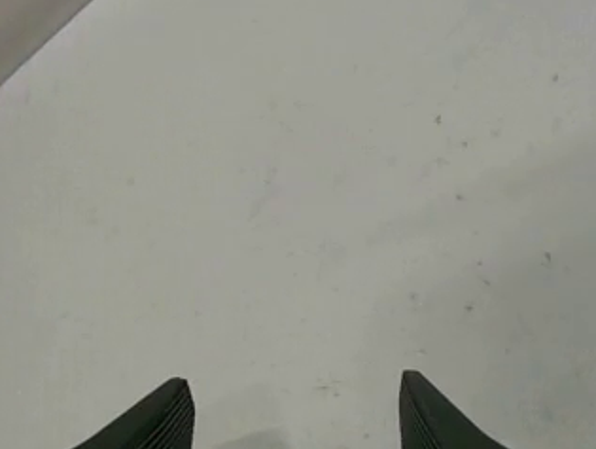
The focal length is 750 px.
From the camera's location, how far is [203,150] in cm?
43.7

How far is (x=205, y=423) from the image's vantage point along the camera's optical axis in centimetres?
35.9

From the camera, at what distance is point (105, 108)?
1.776ft

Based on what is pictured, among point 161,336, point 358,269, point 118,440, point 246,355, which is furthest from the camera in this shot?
point 161,336

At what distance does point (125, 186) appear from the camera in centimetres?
48.5

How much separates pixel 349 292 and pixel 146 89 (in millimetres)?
251

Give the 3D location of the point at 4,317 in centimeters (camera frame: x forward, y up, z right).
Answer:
(55.0, -6.9, -21.7)

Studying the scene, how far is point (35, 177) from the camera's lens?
0.589m

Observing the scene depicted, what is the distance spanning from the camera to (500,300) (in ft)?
0.886

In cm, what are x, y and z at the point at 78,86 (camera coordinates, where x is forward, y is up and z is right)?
(58.5, 10.4, -16.8)

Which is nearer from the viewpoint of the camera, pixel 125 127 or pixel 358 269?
pixel 358 269

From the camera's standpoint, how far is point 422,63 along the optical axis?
1.109ft

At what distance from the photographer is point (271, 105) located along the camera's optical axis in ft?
1.332

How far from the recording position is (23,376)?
0.501 m

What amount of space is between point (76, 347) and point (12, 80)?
32.8 centimetres

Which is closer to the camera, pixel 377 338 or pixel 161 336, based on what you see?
pixel 377 338

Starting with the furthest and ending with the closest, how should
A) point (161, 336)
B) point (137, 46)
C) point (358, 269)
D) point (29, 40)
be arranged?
1. point (29, 40)
2. point (137, 46)
3. point (161, 336)
4. point (358, 269)

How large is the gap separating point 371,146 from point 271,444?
0.464 ft

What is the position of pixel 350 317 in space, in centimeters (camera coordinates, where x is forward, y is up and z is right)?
(31.7, -4.0, 2.3)

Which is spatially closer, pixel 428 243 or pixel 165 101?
pixel 428 243

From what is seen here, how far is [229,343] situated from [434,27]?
176 millimetres

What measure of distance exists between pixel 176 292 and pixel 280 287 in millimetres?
81

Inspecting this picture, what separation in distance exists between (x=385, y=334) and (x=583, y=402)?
8.9 centimetres
